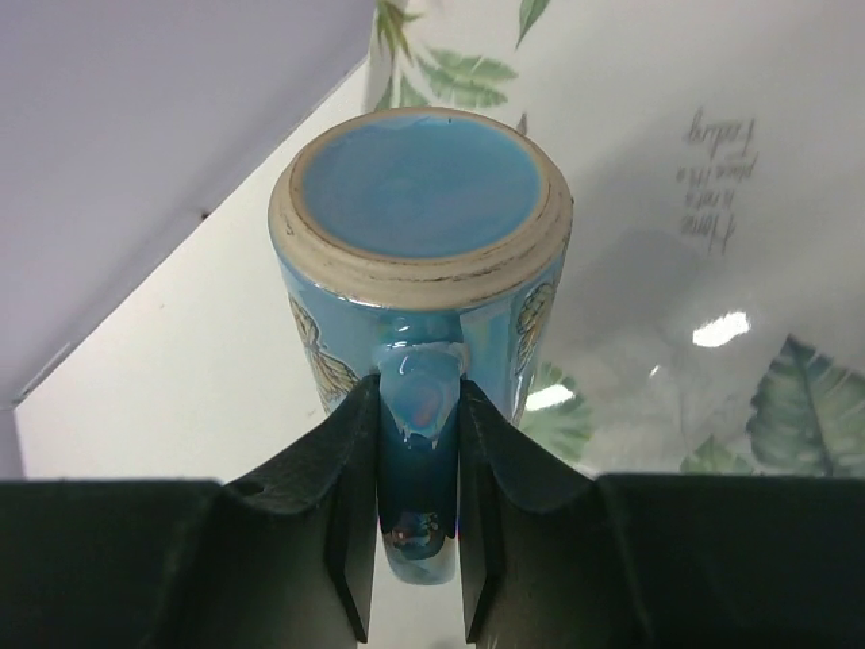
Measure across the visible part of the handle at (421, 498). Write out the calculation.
Real size ≈ 6.2 cm
Edges: (421, 344), (421, 583)
Size in the image = 583 - 344 = 239 px
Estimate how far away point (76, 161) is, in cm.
37.5
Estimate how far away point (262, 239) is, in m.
0.422
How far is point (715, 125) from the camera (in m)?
0.232
